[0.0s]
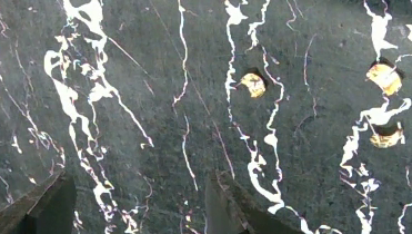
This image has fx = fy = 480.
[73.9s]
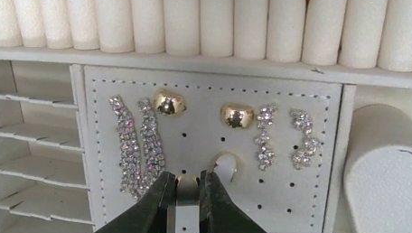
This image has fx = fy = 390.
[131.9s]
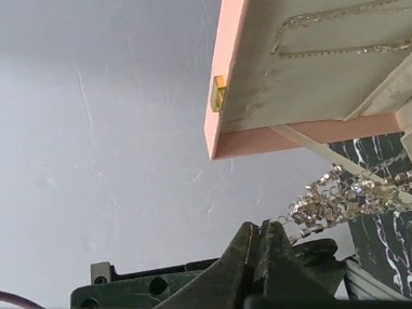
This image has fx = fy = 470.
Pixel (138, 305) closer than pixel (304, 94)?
yep

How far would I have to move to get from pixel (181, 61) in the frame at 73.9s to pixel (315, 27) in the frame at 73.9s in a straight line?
approx. 0.050 m

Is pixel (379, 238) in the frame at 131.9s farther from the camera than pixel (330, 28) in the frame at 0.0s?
yep

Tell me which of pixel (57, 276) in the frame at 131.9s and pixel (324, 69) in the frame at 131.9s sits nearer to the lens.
pixel (324, 69) in the frame at 131.9s

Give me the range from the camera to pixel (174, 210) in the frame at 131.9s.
approx. 0.761 m

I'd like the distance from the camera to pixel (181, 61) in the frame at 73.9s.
approx. 0.148 m

